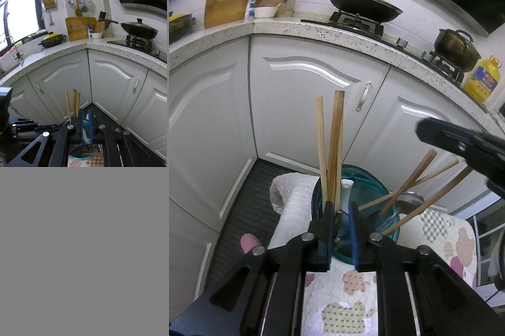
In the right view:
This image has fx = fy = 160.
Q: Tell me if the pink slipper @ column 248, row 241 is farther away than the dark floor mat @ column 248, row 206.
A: No
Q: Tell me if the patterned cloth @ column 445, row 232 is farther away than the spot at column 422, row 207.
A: Yes
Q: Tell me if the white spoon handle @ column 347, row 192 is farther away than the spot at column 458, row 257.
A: No
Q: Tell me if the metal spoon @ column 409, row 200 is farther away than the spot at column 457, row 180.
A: Yes
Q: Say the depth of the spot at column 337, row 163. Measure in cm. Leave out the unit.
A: 16.4
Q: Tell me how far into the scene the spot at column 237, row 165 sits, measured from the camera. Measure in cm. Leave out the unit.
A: 62.3
